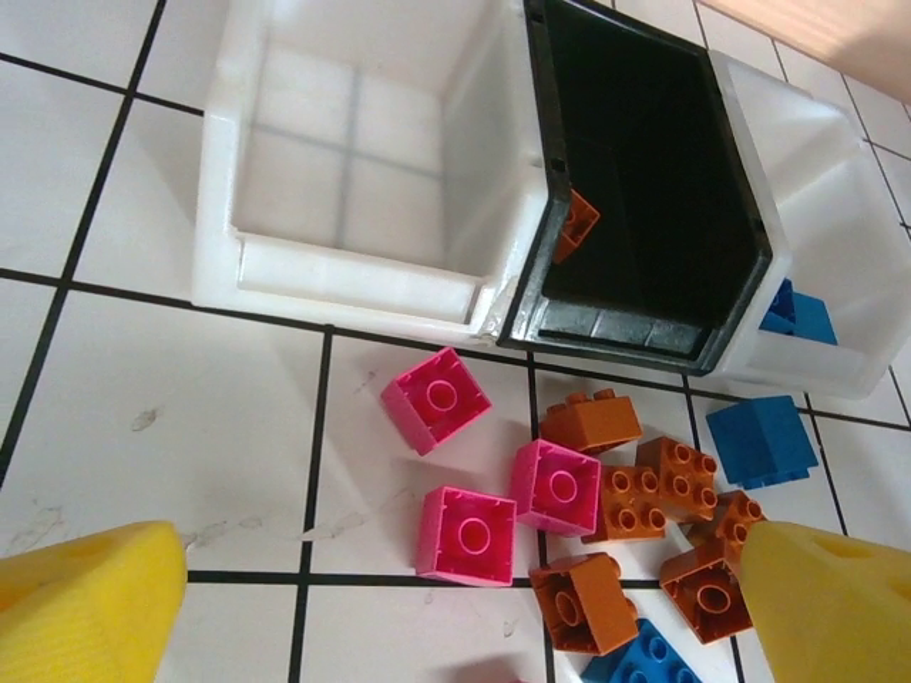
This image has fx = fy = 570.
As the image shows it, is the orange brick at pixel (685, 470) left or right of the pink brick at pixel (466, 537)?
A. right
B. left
A
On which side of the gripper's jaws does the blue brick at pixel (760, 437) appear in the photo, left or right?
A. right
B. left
A
